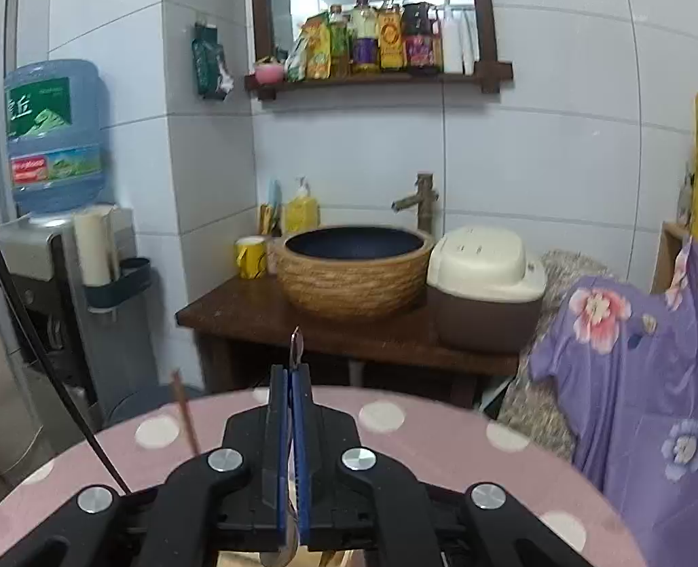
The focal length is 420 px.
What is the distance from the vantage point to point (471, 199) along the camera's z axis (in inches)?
44.31

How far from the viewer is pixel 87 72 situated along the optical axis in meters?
0.77

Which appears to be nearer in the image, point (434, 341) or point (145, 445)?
point (145, 445)

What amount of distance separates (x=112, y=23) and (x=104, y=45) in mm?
66

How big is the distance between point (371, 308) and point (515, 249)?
12.66 inches

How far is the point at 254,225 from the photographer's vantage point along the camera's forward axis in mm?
1301

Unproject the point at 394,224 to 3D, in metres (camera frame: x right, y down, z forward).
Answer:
(0.136, -0.171, 1.209)

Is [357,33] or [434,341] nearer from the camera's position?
[434,341]

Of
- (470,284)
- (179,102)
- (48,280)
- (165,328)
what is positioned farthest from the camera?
(165,328)

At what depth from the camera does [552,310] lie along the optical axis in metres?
0.80

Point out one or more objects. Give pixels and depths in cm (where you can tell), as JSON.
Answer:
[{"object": "rice cooker", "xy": [485, 274], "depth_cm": 69.6}, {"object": "brown chopstick", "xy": [185, 415], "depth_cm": 30.1}, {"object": "basin", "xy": [352, 267], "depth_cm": 82.9}, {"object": "water dispenser", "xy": [53, 136]}, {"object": "pink dotted cloth", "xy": [492, 472]}, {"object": "dark chopstick", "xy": [43, 356]}]

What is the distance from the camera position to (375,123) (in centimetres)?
112.5

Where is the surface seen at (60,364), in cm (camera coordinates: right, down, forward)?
(-76.4, 22.9, 90.8)

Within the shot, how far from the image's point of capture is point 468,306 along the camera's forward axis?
0.72m

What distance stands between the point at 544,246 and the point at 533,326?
18.34 inches

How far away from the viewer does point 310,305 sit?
2.971ft

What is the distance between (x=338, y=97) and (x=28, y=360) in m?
1.19

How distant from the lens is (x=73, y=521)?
0.164ft
